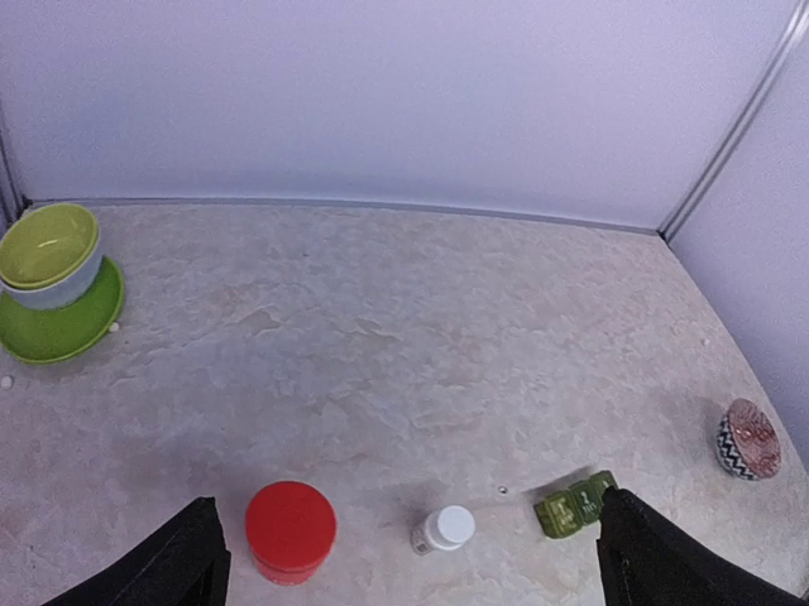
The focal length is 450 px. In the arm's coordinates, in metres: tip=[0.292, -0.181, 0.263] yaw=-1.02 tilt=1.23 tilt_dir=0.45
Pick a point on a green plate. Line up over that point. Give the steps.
Green plate: pixel (57, 322)
Spot straight below the gripper: (314, 604)
Gap right in the image: about -0.288 m
Gap up in the image: about 0.203 m
Image right, in the arm's axes = (cos(yaw), sin(yaw)) = (cos(-1.02), sin(-1.02)) = (0.523, -0.852)
Image up, in the arm's axes = (-sin(yaw), cos(yaw)) = (0.852, 0.523)
Move = gap right * image right + gap up * image up = -0.288 * (0.523, -0.852) + 0.203 * (0.852, 0.523) = (0.022, 0.352) m
New position = tip + move = (0.292, -0.181) + (0.022, 0.352) = (0.314, 0.171) m
Distance to move = sqrt(0.022^2 + 0.352^2) = 0.353 m
Lined up before the move (within 0.02 m)? 0.353 >= 0.02, so no
